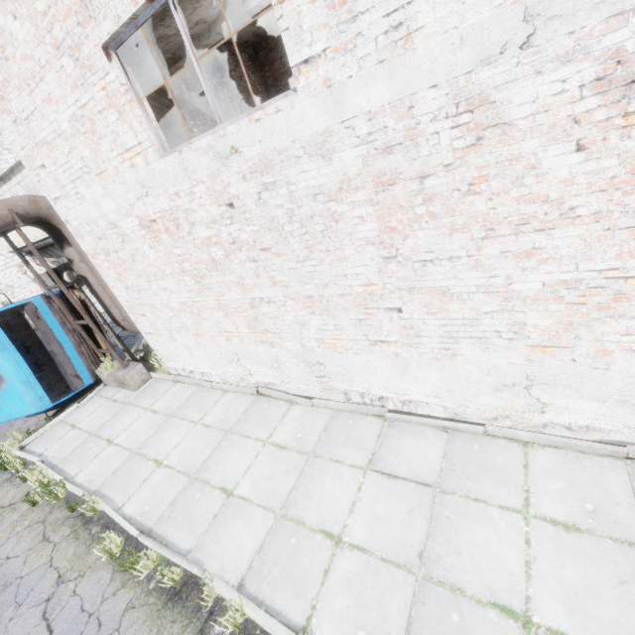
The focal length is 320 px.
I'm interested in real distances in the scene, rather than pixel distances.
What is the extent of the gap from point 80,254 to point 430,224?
8.77 m

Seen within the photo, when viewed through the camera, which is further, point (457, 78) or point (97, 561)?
point (97, 561)

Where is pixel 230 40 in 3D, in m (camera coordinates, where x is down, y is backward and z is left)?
(-9.06, -10.37, 2.83)

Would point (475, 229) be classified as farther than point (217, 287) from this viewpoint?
No

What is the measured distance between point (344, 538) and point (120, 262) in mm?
6795

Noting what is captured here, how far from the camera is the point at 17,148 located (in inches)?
248

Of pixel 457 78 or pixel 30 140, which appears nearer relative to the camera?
pixel 457 78

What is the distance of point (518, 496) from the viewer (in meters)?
3.83

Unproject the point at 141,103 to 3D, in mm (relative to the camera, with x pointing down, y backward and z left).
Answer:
(-3038, -4512, 2503)

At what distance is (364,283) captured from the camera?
4336mm

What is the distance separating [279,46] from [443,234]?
11948 millimetres

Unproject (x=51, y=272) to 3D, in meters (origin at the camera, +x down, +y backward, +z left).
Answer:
(-1.09, -7.63, 6.40)

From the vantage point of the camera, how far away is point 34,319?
28.7ft

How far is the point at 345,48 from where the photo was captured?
9.70 feet

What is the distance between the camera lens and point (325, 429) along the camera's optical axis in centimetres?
565

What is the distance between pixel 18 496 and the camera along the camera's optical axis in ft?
22.1

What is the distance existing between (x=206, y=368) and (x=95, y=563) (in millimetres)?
3992

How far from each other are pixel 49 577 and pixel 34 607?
370 millimetres

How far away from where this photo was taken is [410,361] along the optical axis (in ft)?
15.6

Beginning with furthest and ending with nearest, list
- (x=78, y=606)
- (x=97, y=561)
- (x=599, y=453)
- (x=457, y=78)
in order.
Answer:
(x=97, y=561) → (x=78, y=606) → (x=599, y=453) → (x=457, y=78)

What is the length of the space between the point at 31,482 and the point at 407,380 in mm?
7654

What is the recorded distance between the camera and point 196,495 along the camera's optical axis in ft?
17.5

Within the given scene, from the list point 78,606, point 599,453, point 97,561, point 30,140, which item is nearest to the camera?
point 599,453
